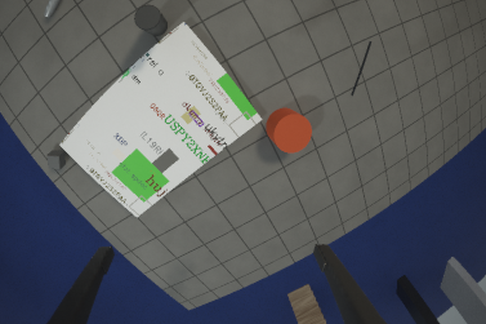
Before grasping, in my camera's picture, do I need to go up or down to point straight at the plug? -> up
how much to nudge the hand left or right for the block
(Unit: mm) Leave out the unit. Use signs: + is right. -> -182
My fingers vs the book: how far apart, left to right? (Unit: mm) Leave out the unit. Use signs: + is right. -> -54
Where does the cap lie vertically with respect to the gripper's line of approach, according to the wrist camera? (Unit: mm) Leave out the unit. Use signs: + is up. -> +19
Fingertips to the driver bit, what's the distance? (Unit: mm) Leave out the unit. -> 278
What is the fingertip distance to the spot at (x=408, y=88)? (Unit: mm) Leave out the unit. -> 348
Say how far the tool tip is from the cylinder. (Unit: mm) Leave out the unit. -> 172
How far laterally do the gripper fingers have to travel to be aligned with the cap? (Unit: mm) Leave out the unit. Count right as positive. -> +79
